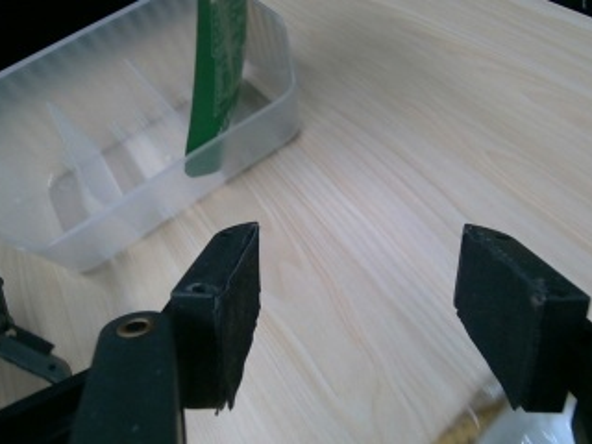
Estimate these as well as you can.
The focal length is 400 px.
the bin at pixel column 113, row 158 or pixel column 283, row 361 nearer to camera
Return JSON.
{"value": "pixel column 283, row 361"}
Distance of pixel column 84, row 276 from the lens, in millimeters? Return JSON.
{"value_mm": 312}
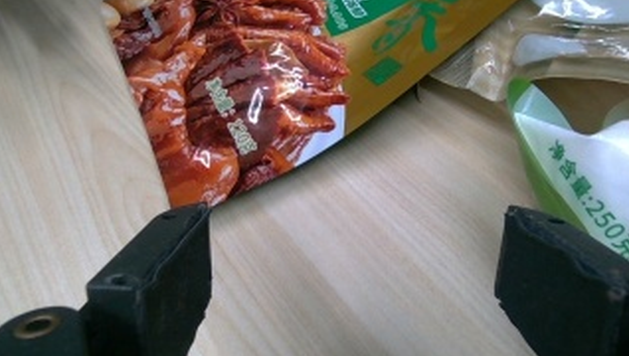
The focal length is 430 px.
the red packet at pixel column 240, row 80 or pixel column 295, row 260 nearer to camera
Return JSON.
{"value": "pixel column 295, row 260"}
Distance of pixel column 355, row 129 from the lens, in millimeters? Return JSON.
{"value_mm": 168}
